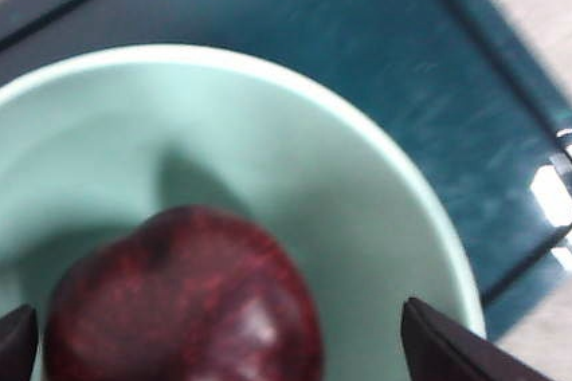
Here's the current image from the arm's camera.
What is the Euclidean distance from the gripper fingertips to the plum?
0.6 inches
